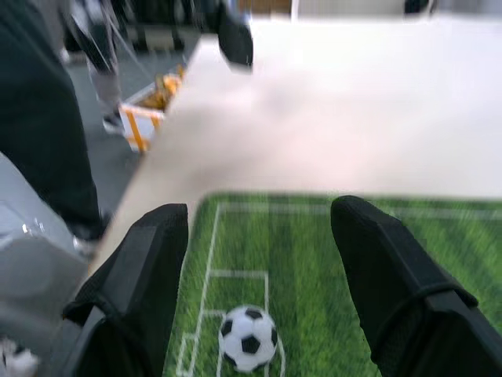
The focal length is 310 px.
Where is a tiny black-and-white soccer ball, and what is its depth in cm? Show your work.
Location: (248, 333)
Endpoints: (219, 339), (277, 339)
Span in the image = 277 - 219 = 58 px
Real span ~ 2.6 cm
Depth = focal length * real span / span in the image = 310 * 2.6 / 58 = 13.9 cm
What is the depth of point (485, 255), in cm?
16.3
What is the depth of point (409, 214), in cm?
18.8
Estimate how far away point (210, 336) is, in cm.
14.1
